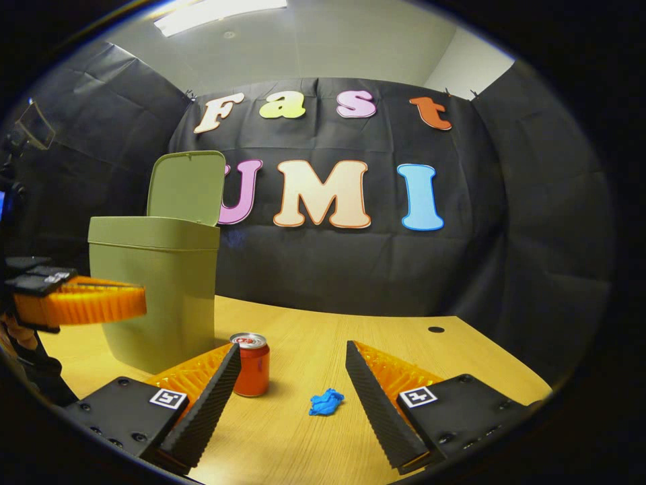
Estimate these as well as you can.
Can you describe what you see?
A wooden table holds an open green bin, a red can and a small crumpled blue item, with colourful letters on a black backdrop behind and gripper fingers in the foreground.
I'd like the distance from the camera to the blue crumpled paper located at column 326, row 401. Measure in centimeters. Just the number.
21.5
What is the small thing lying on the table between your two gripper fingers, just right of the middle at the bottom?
It is a small, crumpled bright blue item.
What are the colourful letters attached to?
The black cloth backdrop
